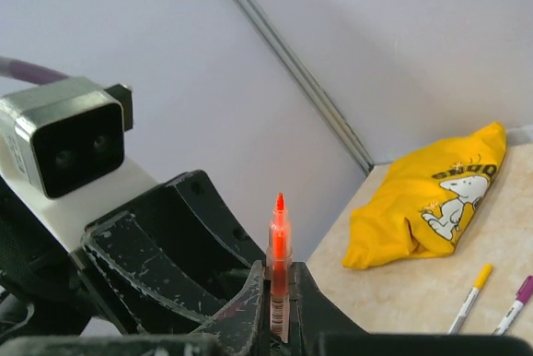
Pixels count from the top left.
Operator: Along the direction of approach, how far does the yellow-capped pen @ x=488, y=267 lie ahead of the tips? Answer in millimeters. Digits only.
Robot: 194
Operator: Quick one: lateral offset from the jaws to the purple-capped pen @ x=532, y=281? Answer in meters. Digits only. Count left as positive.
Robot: -0.299
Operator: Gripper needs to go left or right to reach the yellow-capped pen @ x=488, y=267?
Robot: right
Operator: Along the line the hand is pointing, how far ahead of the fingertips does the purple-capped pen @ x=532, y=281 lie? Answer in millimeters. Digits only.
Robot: 149
